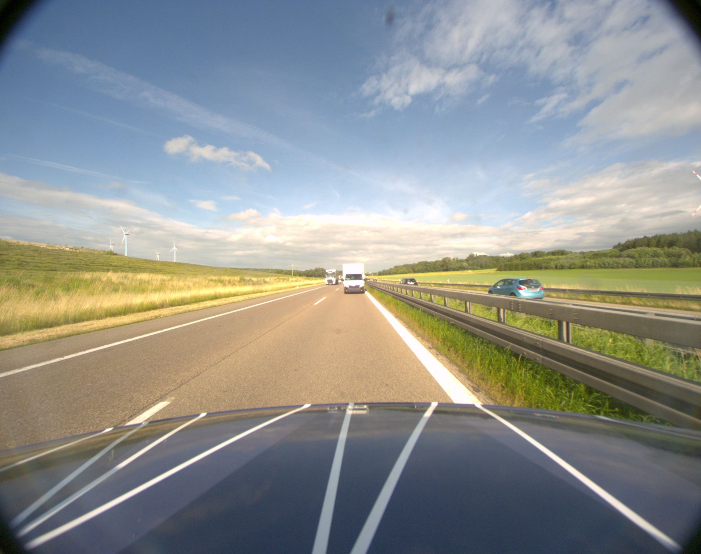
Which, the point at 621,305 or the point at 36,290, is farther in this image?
the point at 36,290

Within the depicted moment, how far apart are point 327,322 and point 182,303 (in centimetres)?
1392

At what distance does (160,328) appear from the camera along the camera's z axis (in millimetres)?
9530

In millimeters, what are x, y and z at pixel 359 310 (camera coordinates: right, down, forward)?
(382, 1571, 12469)

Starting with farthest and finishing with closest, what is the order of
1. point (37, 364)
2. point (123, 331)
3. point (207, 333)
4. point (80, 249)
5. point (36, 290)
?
point (80, 249), point (36, 290), point (123, 331), point (207, 333), point (37, 364)

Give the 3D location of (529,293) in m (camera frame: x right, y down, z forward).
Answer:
(10.38, 0.80, 14.34)

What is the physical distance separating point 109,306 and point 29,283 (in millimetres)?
14873

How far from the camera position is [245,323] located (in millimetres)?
9731

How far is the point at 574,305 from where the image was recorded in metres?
12.6

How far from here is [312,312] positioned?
12.3 m

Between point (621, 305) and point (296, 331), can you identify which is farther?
point (621, 305)

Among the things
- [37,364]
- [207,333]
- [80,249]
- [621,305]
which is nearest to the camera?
[37,364]

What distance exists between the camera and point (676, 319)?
9.57m

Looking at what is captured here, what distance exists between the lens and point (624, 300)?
14642mm

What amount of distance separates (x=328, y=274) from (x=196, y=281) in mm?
28983

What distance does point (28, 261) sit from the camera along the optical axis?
33.6m

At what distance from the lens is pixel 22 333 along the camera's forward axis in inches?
358

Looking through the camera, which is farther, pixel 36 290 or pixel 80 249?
pixel 80 249

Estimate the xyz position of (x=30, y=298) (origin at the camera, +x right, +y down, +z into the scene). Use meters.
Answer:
(-21.33, 1.26, 16.34)

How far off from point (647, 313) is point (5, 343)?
24.6 metres

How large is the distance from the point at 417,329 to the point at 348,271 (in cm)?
1843

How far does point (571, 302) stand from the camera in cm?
1212

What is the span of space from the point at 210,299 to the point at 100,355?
1611 cm
